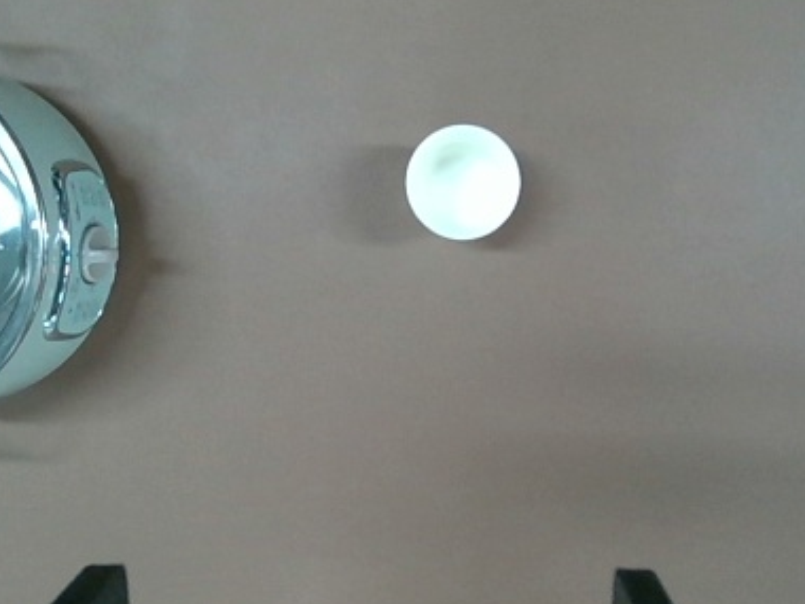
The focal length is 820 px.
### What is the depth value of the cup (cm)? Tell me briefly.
The cup has a depth from the camera of 56.6 cm.

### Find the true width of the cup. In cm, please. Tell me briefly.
The cup measures 7.6 cm across.

